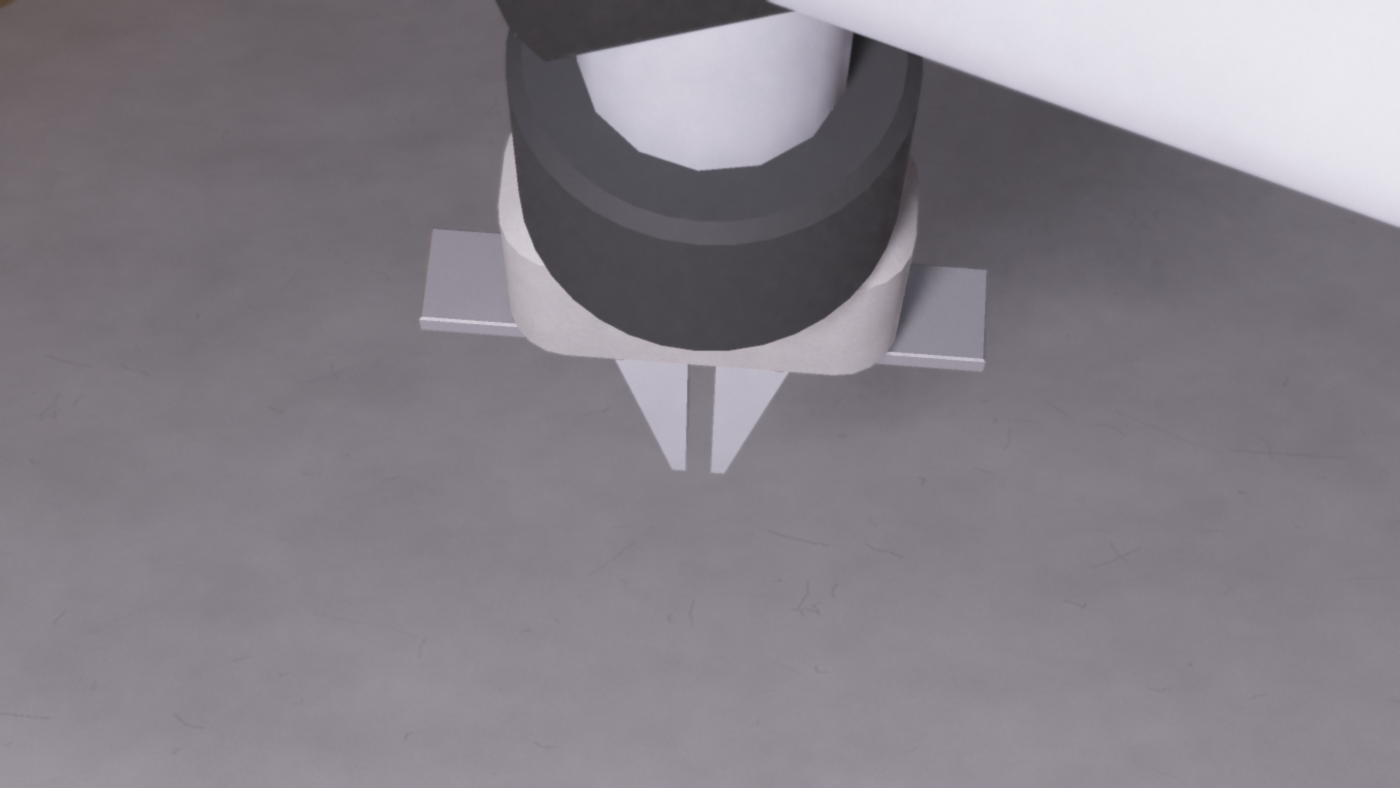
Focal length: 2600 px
Question: I want to know how far the spot at pixel (x=1394, y=194) is from the camera.
Answer: ~0.266 m.

Question: is the spot at pixel (x=151, y=139) further away than 2 m from cam
Answer: No.

Question: Which is nearer to the camera, would you say: the spot at pixel (x=216, y=17) or the spot at pixel (x=1210, y=705)?
Answer: The spot at pixel (x=1210, y=705).

Question: Let me know the depth of the spot at pixel (x=613, y=76).
Answer: ~0.437 m.

